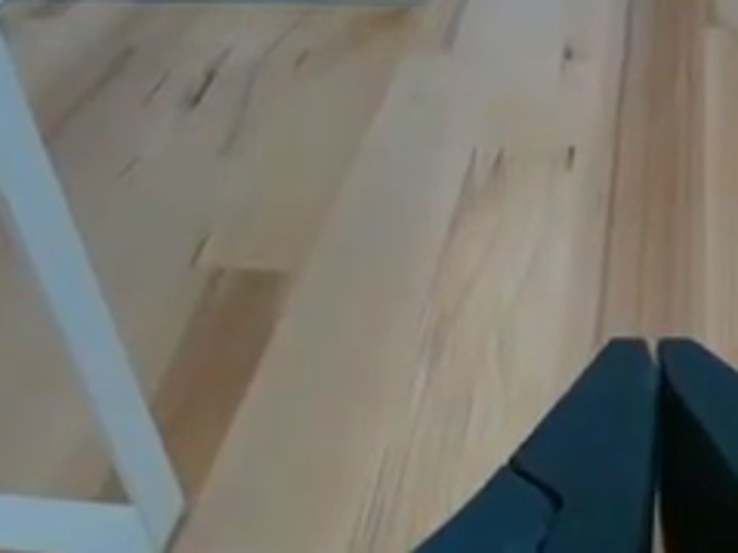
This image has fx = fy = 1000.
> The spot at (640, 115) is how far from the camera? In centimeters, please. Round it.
39
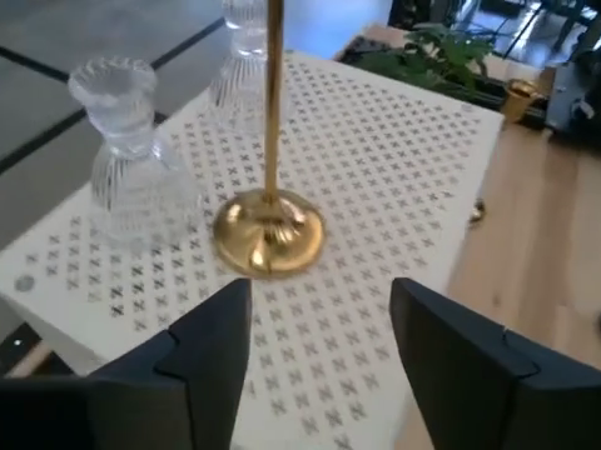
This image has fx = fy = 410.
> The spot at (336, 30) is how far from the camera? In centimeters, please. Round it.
252
